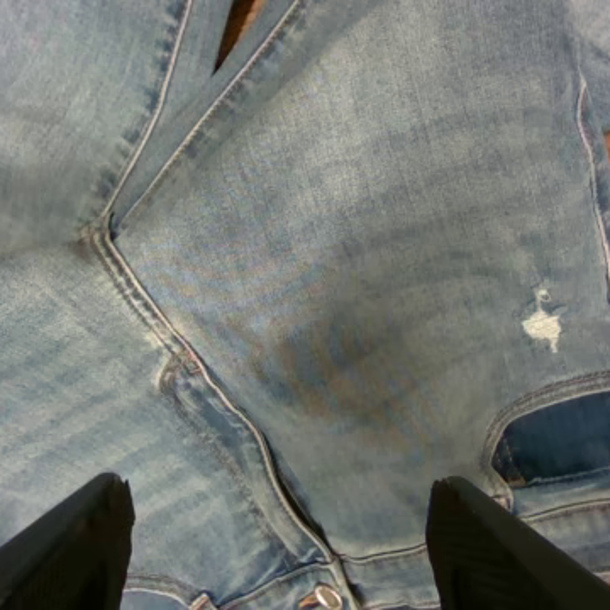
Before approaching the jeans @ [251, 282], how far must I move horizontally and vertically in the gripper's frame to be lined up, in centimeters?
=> 1.5 centimeters to the left; 3.7 centimeters down
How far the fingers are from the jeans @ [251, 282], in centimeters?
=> 19.3 centimeters
